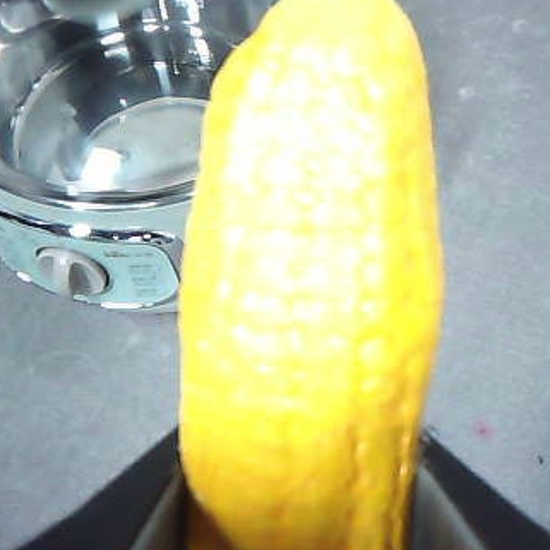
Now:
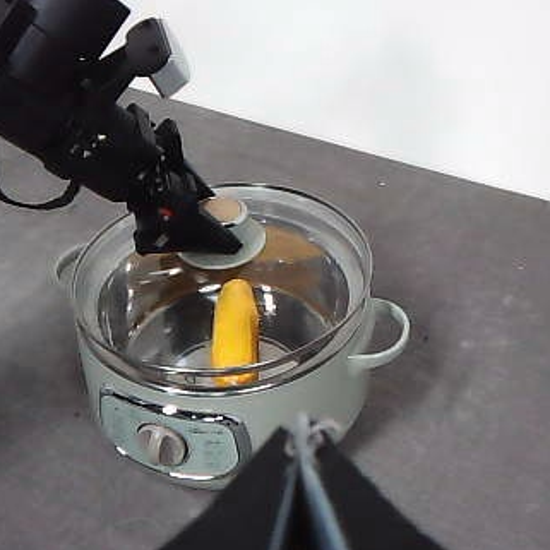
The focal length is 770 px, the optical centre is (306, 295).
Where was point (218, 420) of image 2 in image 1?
[144, 239]
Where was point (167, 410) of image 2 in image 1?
[73, 230]
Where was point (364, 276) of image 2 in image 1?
hidden
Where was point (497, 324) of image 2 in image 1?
[505, 61]
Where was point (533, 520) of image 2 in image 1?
out of view
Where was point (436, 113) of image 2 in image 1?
out of view
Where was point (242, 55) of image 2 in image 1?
out of view
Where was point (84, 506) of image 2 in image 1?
out of view
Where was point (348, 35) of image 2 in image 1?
out of view
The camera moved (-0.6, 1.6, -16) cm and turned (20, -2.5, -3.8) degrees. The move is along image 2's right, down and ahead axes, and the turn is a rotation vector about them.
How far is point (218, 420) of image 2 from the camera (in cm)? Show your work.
In image 1: (144, 239)
Lens distortion: small
With the camera's turn undone = (144, 239) rotated by (-20, 2.5, 3.8) degrees = (169, 503)
Disparity in y = 503 - 420 = 83 px
Pixels from centre = 503 - 295 = 208 px
Depth = (focal length · move down - pixels from centre · move ahead) / disparity = (770 · 1.6 - 208 · (-16)) / 83 = (1232 - (-3328)) / 83 = 4560 / 83 = 54.9 cm
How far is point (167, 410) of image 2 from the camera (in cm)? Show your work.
In image 1: (73, 230)
Lens distortion: small
With the camera's turn undone = (73, 230) rotated by (-20, 2.5, 3.8) degrees = (99, 488)
Disparity in y = 488 - 410 = 78 px
Pixels from centre = 488 - 295 = 193 px
Depth = (focal length · move down - pixels from centre · move ahead) / disparity = (770 · 1.6 - 193 · (-16)) / 78 = (1232 - (-3088)) / 78 = 4320 / 78 = 55.4 cm
